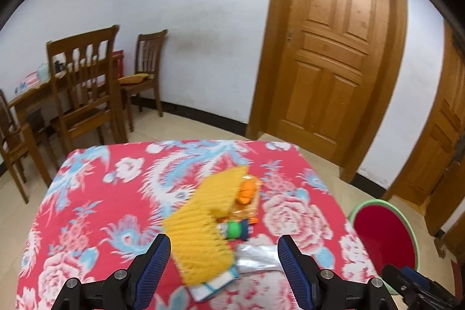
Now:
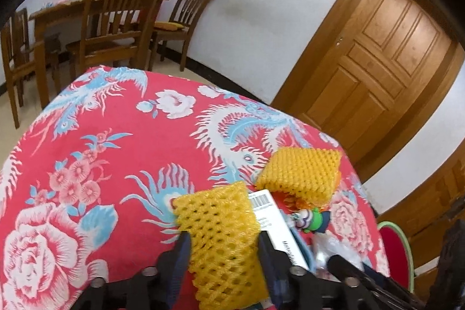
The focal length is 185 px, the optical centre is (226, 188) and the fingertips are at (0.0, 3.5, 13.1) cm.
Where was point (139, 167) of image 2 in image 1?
[107, 221]
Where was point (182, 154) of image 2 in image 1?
[132, 206]
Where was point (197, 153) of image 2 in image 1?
[142, 202]
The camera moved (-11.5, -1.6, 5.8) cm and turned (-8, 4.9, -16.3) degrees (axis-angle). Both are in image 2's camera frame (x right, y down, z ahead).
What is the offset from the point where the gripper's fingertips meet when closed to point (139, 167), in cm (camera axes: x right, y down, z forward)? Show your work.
Match in image 1: (107, 221)
Lens distortion: too large to triangulate
Depth ≈ 15.4 cm
Right of the camera ≈ -7.8 cm
Down from the camera ≈ -2.0 cm
Offset = (right, down, depth) − fingertips = (-7.8, -2.0, 15.4) − (0.0, 3.5, 13.1) = (-7.8, -5.5, 2.3) cm
Between the fingers? no
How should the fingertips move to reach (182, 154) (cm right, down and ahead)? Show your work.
Match in image 1: (132, 206)
Lens distortion: too large to triangulate
Depth ≈ 18.1 cm
Right of the camera ≈ -4.5 cm
Down from the camera ≈ -3.5 cm
Offset = (right, down, depth) − fingertips = (-4.5, -3.5, 18.1) − (0.0, 3.5, 13.1) = (-4.5, -7.0, 5.0) cm
Between the fingers? no
